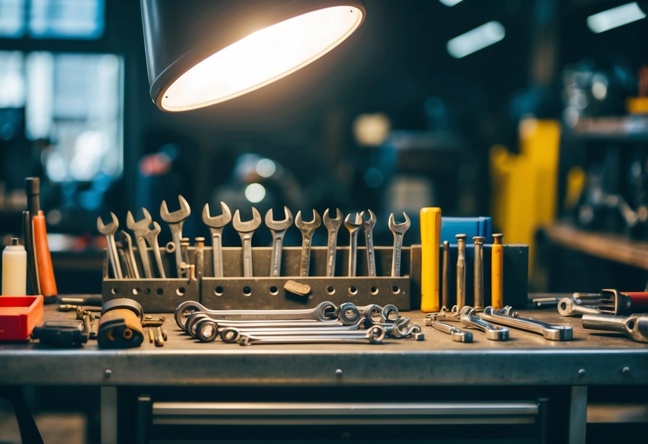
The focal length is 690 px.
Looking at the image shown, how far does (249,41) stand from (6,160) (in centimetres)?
307

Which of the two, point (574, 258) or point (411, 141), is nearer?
point (574, 258)

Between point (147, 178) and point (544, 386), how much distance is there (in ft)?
10.3

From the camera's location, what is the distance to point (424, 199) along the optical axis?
5.55 meters

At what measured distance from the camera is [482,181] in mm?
5434

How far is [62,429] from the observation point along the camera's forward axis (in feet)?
9.86

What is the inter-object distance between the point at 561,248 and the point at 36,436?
3.22 metres

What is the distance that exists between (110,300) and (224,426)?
17.1 inches

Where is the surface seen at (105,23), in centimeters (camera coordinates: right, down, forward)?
(-173, -157, 546)

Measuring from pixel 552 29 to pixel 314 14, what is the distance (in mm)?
4914

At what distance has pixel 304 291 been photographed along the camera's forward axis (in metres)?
1.53

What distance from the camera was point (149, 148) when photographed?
5918mm

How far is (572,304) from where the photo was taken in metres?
1.63

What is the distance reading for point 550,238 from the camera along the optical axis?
13.1 ft

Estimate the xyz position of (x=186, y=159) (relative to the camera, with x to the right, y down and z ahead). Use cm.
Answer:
(-124, -56, 622)

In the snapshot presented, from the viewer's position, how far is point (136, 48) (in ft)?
18.6

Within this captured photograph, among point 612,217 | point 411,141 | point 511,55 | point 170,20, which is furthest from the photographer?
point 511,55

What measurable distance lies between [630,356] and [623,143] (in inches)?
102

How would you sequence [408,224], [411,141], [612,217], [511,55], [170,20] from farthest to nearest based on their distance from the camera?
[511,55], [411,141], [612,217], [408,224], [170,20]

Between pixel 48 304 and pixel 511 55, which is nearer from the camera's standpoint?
pixel 48 304

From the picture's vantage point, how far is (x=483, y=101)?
711 centimetres

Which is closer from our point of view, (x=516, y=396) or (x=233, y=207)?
(x=516, y=396)

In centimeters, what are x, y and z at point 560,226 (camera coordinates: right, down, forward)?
(136, 3, 396)
